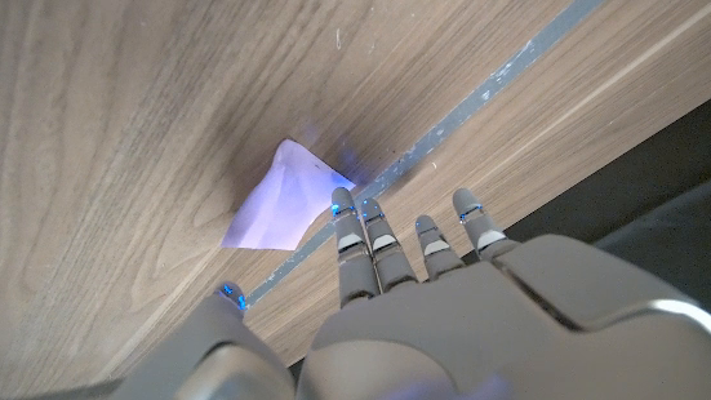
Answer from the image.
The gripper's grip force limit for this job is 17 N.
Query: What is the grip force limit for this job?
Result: 17 N
Query: Is it the note @ column 279, row 201 or pixel column 401, row 7 that's closer to the camera?
Result: pixel column 401, row 7
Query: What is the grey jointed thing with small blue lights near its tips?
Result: It is a robotic hand.
Query: Say the depth of pixel column 23, row 78. Give it in centimetres.
Result: roughly 11.6cm
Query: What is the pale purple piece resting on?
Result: The pale purple piece is resting on a wood-grain surface.
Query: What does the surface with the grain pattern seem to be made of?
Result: Wood or wood laminate
